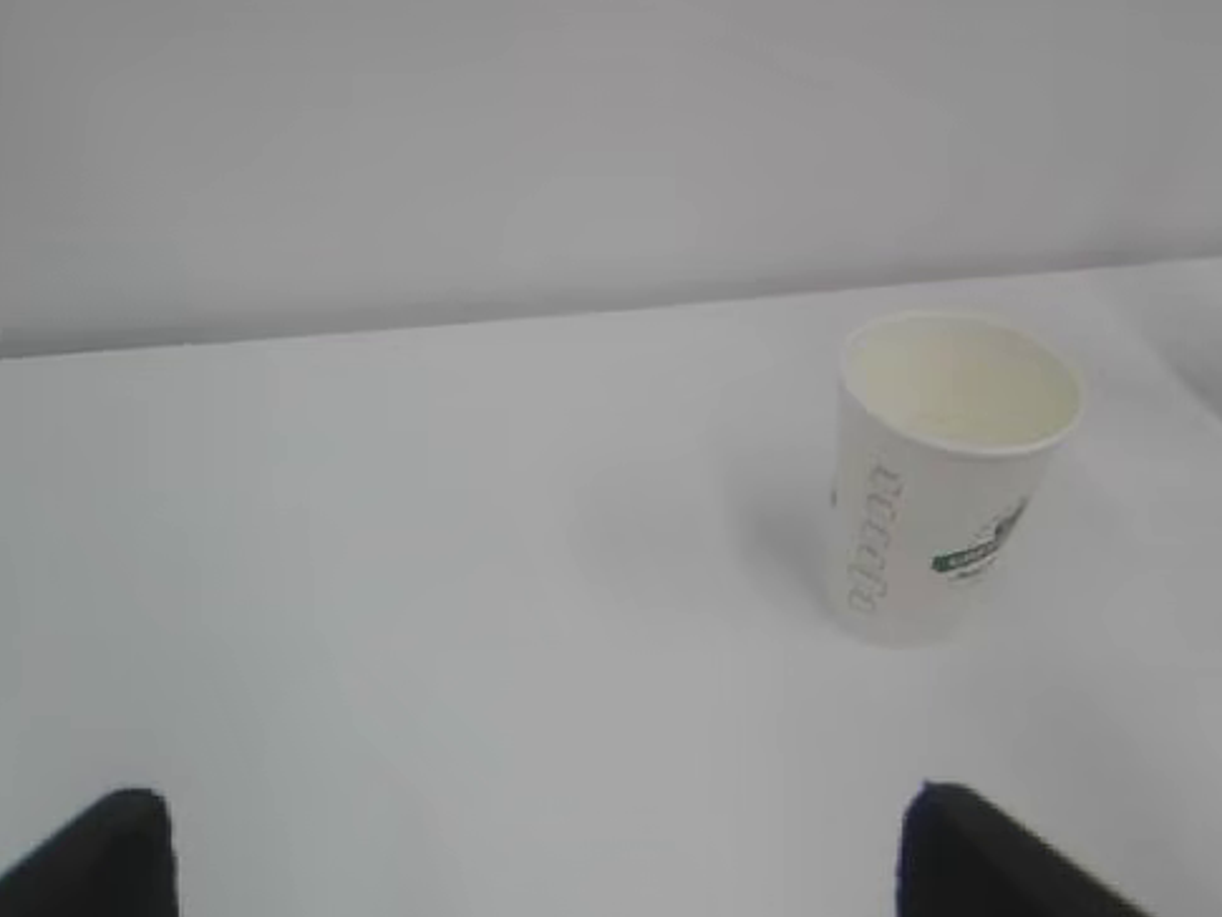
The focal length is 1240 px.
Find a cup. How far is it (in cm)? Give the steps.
Position in the image: (946, 477)
Edges: (839, 597), (996, 323)
Apparent size = sqrt((996 - 839)^2 + (597 - 323)^2) = 316 px
Actual size ≈ 12.3 cm
Distance from the camera = focal length * actual size / apparent size = 1240 * 12.3 / 316 = 48.3 cm
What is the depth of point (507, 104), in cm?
63.1
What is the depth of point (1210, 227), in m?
0.752
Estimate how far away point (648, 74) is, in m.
0.631
